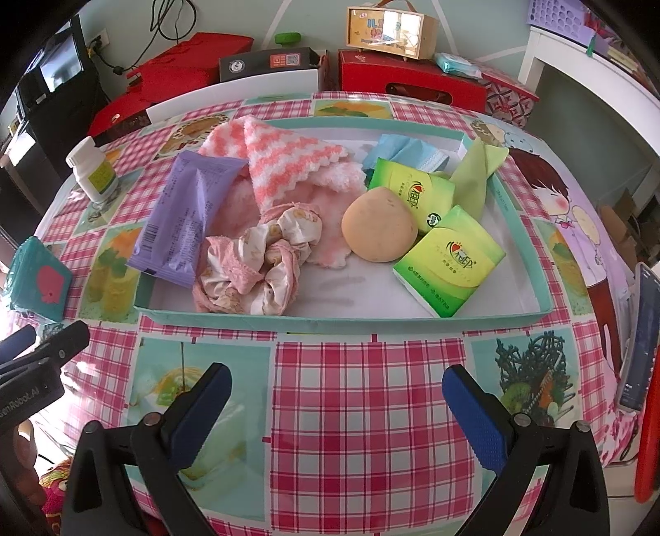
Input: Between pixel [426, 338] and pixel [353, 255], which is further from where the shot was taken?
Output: pixel [353, 255]
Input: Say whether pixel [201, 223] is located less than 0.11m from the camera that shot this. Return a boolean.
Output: false
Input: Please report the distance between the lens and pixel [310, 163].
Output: 0.163m
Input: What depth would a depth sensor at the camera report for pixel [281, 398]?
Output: 0.139m
